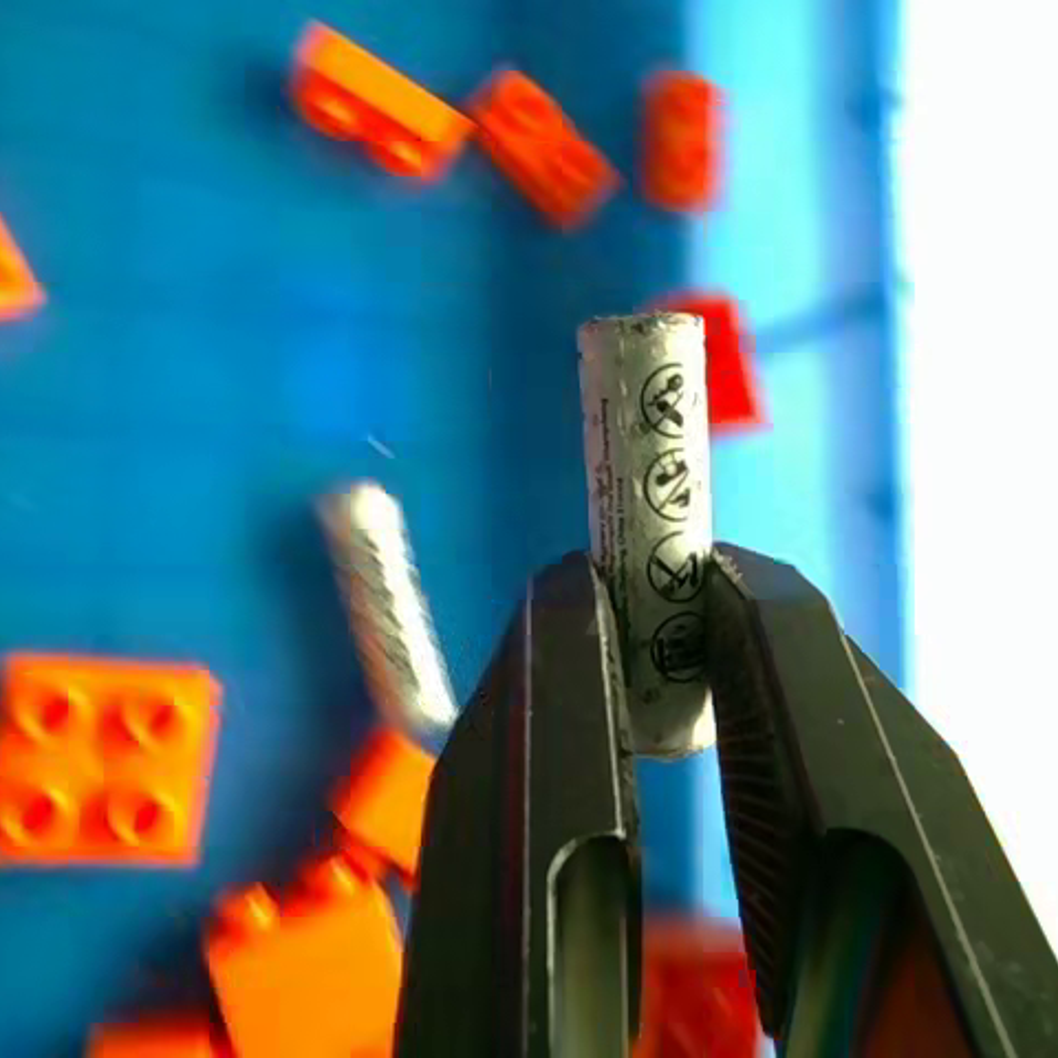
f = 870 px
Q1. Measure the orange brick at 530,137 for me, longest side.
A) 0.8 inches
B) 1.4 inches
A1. B

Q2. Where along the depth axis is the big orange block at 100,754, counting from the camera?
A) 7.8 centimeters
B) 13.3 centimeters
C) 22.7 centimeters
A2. B

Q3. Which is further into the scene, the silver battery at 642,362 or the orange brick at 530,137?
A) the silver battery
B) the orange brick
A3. B

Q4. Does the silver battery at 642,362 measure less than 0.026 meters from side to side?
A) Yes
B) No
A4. A

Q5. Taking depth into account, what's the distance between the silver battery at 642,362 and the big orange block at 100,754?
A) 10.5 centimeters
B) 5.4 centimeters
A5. A

